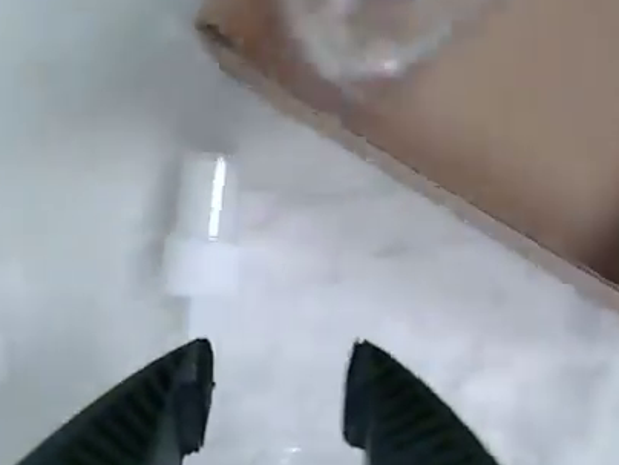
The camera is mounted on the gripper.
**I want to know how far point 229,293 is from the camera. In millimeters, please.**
208 millimeters.

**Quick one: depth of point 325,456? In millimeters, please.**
210 millimeters.

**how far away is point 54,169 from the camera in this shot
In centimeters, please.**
20.7 centimeters.

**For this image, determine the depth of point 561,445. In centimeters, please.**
21.1 centimeters.

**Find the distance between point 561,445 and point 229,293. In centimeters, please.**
11.0 centimeters.

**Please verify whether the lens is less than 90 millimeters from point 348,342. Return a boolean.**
False

